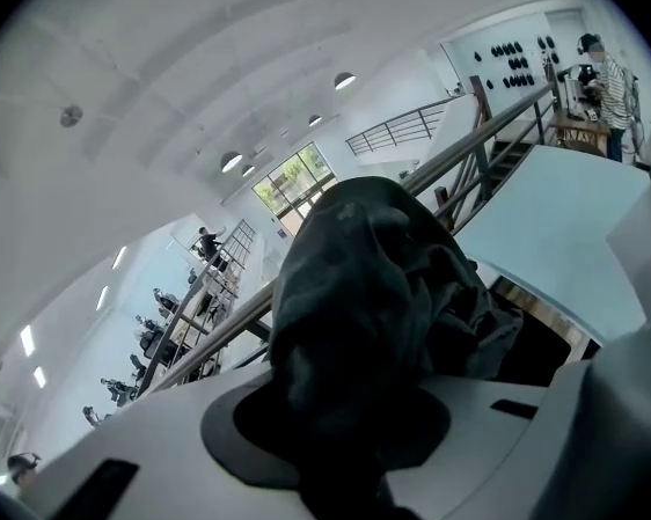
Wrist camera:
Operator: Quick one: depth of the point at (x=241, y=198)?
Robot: Around 7.016 m.
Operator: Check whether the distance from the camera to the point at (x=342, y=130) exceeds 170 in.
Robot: yep
